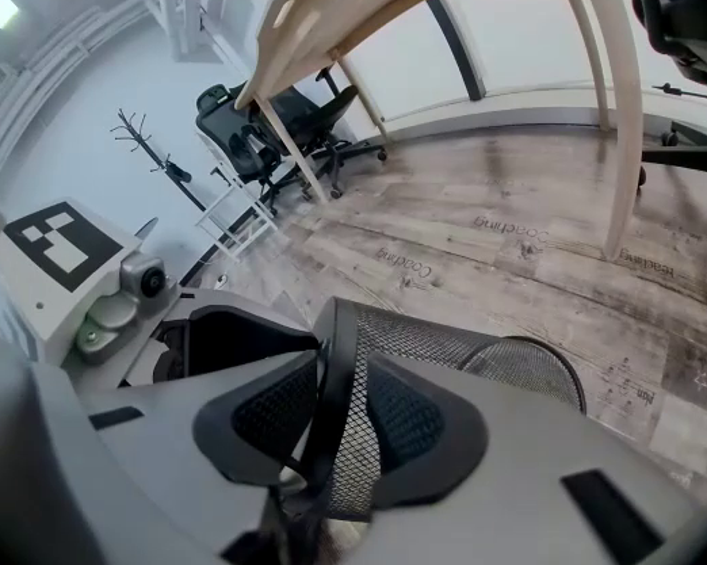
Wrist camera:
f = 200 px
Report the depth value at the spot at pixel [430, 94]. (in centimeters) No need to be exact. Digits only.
101
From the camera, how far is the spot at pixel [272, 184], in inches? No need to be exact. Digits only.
69
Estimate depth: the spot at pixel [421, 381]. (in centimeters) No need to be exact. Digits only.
8
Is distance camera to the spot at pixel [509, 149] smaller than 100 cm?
Yes
